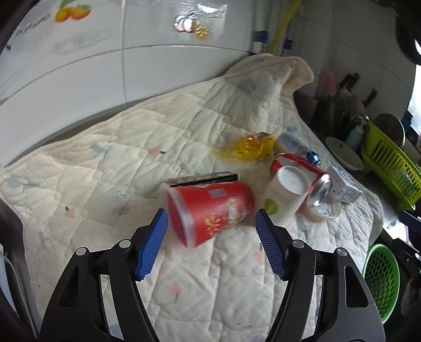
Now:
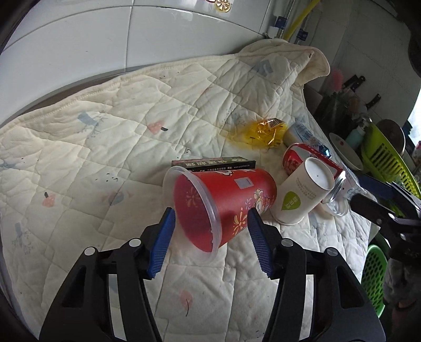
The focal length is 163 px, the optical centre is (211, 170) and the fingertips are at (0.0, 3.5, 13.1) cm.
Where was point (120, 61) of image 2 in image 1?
[120, 98]
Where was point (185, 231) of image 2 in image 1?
[176, 233]
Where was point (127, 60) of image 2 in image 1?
[126, 96]
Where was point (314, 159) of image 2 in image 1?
[289, 167]
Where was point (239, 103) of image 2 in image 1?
[228, 122]
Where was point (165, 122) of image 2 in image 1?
[163, 146]
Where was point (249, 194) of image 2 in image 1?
[222, 202]
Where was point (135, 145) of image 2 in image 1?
[139, 167]
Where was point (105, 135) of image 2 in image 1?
[114, 160]
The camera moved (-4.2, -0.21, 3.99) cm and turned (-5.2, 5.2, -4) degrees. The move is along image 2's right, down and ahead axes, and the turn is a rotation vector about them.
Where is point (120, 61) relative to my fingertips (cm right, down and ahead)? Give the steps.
Same point in image 1: (120, 98)
Lens distortion: too large to triangulate
Depth ≈ 17.4 cm
Right of the camera ≈ -13.7 cm
Down from the camera ≈ -16.2 cm
Offset = (right, down, depth) − fingertips = (-13.7, -16.2, 17.4) − (0.0, 3.5, 13.1) = (-13.7, -19.7, 4.3) cm
Would the fingertips close on that exact spot? no
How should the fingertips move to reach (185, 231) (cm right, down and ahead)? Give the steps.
Same point in image 1: (176, 233)
Lens distortion: too large to triangulate
Depth ≈ 16.4 cm
Right of the camera ≈ -2.8 cm
Down from the camera ≈ 6.5 cm
Offset = (right, down, depth) − fingertips = (-2.8, 6.5, 16.4) − (0.0, 3.5, 13.1) = (-2.8, 3.0, 3.3) cm
Would the fingertips close on that exact spot? no
